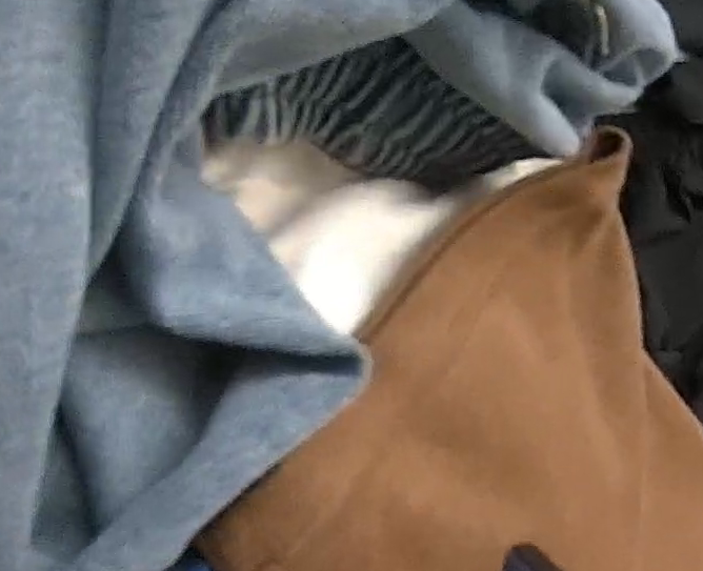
The actual distance between the spot at pixel [670, 534] and the spot at pixel [93, 243] is close to 22.8cm.
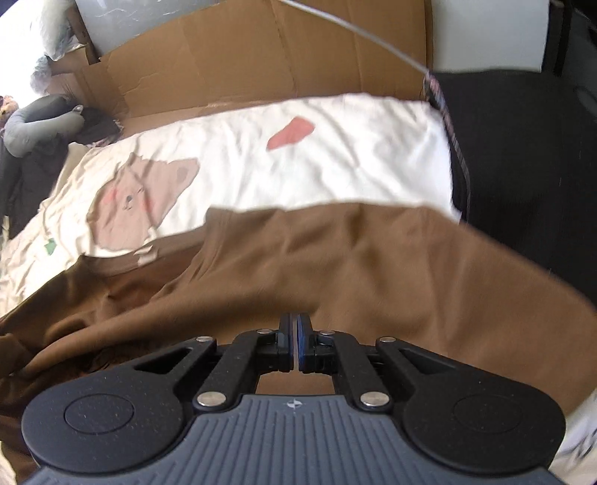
The actual distance between the spot at pixel [281, 206] and the spot at pixel [477, 308] is close to 20.6cm.
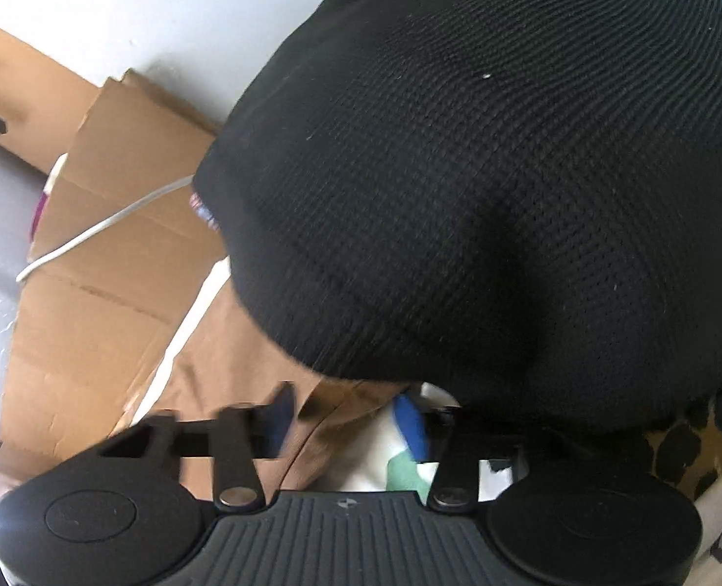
The actual distance between the spot at pixel [146, 47] and the spot at pixel [426, 451] is close to 37.9cm.
